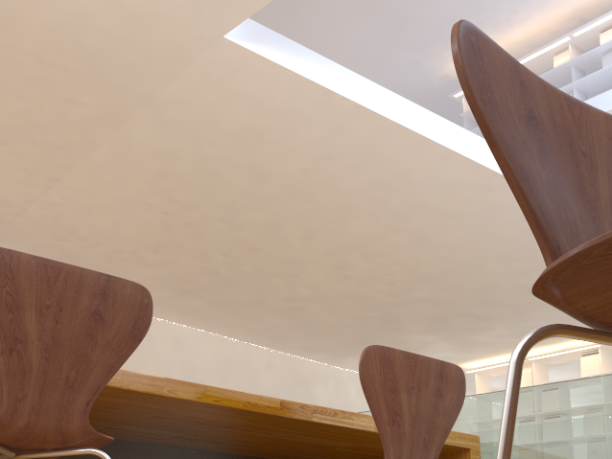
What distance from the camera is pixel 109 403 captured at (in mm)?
2213

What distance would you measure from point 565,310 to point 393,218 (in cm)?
632

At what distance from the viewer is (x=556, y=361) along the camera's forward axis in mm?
10178

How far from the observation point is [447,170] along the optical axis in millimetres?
6263

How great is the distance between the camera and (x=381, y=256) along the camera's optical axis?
7.75 metres

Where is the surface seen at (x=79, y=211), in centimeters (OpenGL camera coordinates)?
(-191, 15, -717)

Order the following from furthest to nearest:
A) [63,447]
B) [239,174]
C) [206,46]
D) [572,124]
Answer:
[239,174], [206,46], [63,447], [572,124]

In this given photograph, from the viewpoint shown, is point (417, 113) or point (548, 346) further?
point (548, 346)

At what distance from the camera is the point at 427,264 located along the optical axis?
784 centimetres

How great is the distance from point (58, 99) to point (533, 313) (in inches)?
210

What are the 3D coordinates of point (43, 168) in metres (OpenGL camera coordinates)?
(-2.00, 0.47, -6.51)

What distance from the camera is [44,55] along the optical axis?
17.1 feet

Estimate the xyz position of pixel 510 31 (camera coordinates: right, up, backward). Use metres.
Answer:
(2.76, 2.67, -11.59)

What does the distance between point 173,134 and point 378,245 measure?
2.32m

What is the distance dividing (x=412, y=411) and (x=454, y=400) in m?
0.17

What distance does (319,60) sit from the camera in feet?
18.1

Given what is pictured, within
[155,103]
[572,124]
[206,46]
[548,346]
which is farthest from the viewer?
[548,346]

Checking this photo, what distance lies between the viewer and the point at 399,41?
1170 centimetres

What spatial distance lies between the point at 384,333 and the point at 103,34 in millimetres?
5620

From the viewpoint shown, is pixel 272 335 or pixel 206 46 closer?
pixel 206 46

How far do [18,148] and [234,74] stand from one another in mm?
1870

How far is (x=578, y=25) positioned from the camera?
1152 cm

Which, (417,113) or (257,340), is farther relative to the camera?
(257,340)
